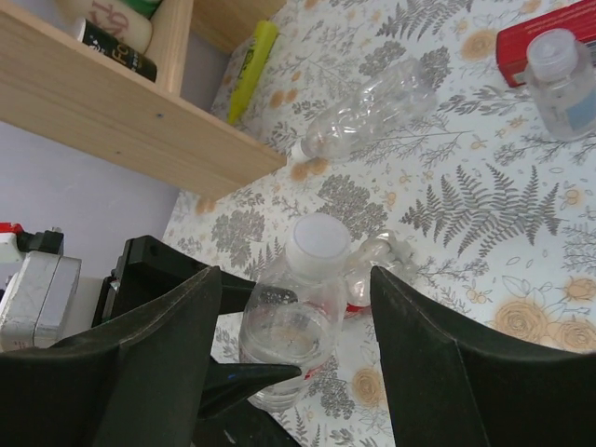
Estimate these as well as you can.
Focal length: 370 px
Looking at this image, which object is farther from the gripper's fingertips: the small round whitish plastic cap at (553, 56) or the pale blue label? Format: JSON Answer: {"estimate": "pale blue label"}
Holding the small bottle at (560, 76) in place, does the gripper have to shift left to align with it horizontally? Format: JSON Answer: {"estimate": false}
